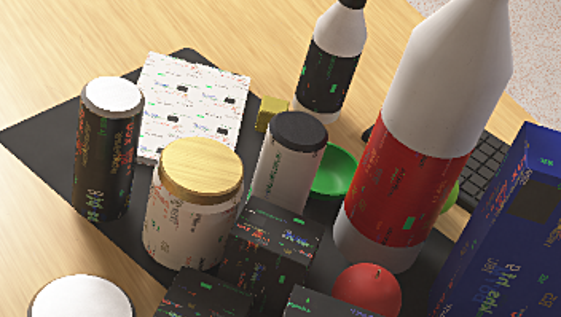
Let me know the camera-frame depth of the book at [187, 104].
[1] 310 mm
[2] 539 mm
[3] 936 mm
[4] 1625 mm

[3] 936 mm

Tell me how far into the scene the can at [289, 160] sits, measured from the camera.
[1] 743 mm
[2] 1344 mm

[1] 743 mm

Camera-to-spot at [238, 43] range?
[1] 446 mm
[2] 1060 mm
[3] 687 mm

[2] 1060 mm

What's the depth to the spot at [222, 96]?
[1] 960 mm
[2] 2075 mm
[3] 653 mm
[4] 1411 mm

[1] 960 mm

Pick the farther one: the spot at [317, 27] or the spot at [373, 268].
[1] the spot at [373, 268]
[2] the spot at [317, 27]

[2] the spot at [317, 27]

